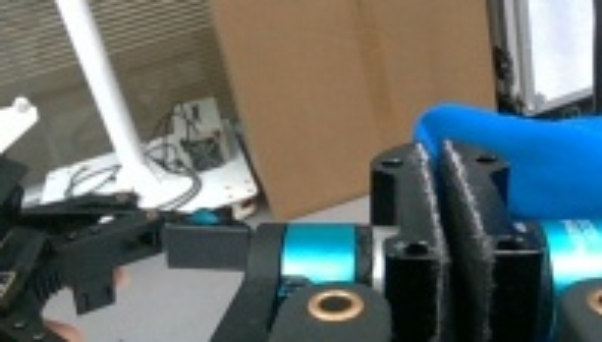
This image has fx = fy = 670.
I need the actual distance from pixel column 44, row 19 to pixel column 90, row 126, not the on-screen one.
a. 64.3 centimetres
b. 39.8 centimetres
b
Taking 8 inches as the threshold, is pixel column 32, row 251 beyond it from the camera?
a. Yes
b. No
a
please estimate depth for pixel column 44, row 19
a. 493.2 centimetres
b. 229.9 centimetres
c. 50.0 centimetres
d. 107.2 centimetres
b
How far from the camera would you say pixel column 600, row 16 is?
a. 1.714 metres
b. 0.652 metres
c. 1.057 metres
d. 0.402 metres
c
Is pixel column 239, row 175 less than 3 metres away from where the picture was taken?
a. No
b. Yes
b
